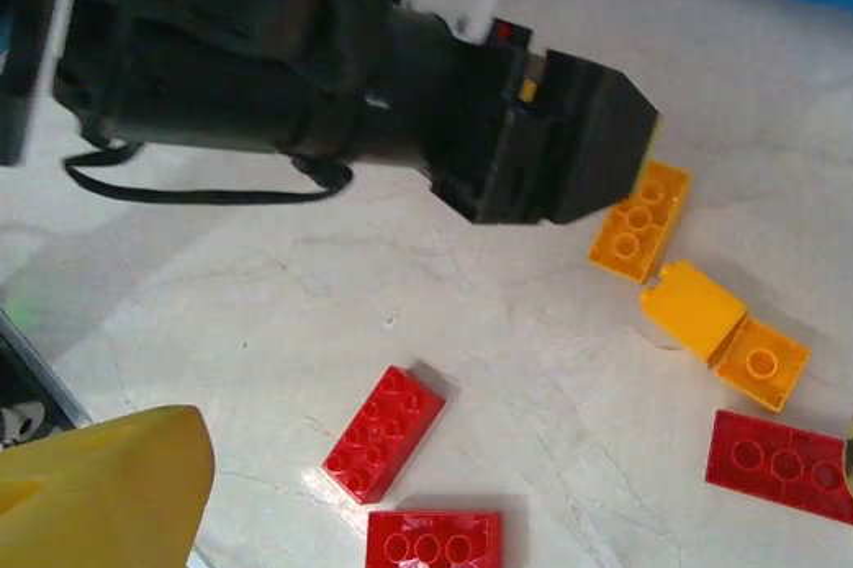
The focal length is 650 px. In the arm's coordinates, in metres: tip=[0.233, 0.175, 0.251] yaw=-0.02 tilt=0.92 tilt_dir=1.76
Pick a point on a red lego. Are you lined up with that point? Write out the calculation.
Red lego: pixel (773, 462)
Going straight down, the gripper lands at: (658, 473)
Error right in the picture ≈ 0.051 m
Error up in the picture ≈ 0.003 m
Picture right, in the arm's axes = (cos(yaw), sin(yaw)) = (cos(-0.02), sin(-0.02)) = (1.000, -0.020)
Picture up, in the arm's axes = (-sin(yaw), cos(yaw)) = (0.020, 1.000)
Move = error right × picture right + error up × picture up = 0.051 × (1.000, -0.020) + 0.003 × (0.020, 1.000) = (0.051, 0.002) m
New position = tip + move = (0.233, 0.175) + (0.051, 0.002) = (0.284, 0.177) m
Distance to move = √(0.051² + 0.002²) = 0.051 m
Lined up (within 0.02 m)? 0.051 ≥ 0.02, so no
